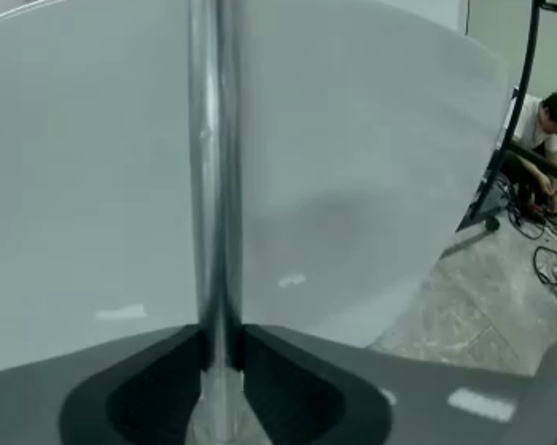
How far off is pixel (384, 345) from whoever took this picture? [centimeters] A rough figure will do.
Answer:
approx. 51 cm
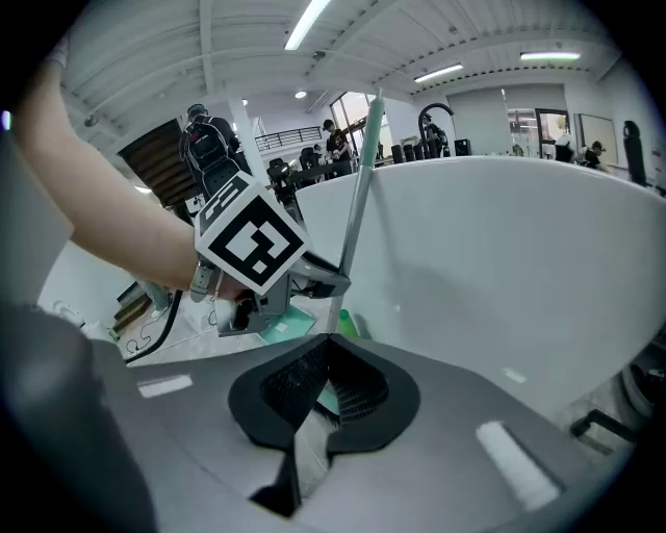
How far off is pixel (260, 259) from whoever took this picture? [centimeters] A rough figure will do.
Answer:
approx. 12 cm
